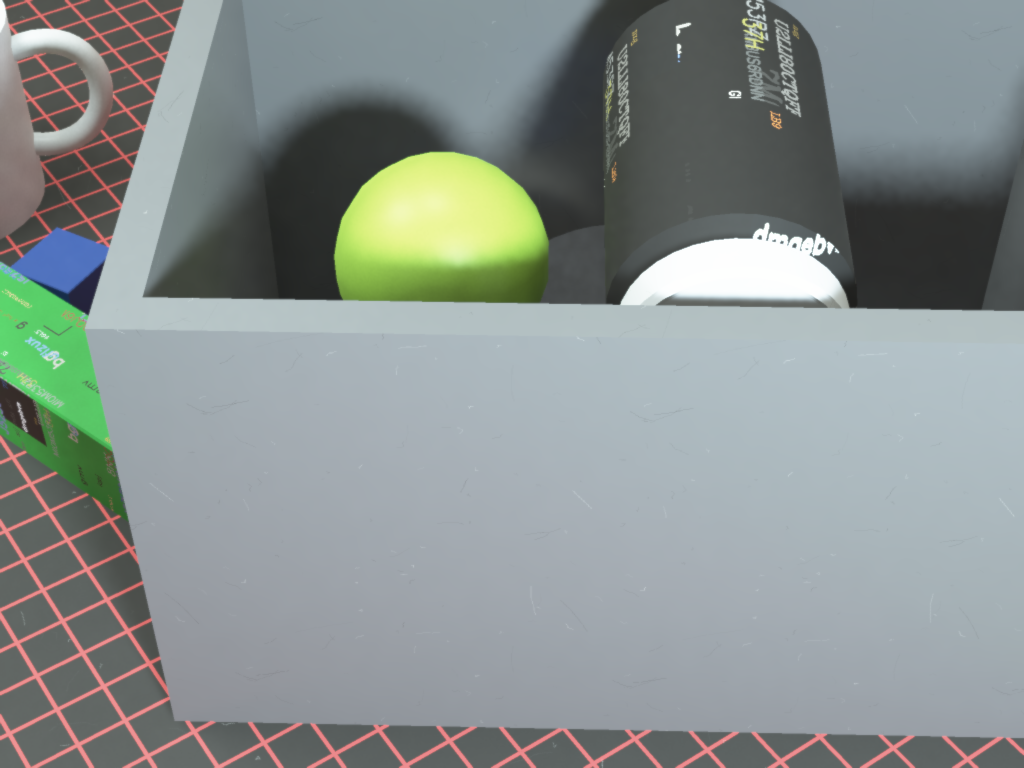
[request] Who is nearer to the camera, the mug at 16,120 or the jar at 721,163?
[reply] jar
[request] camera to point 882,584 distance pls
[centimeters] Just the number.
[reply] 50.5
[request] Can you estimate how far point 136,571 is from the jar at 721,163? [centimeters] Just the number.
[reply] 25.9
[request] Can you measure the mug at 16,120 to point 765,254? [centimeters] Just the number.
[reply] 38.6
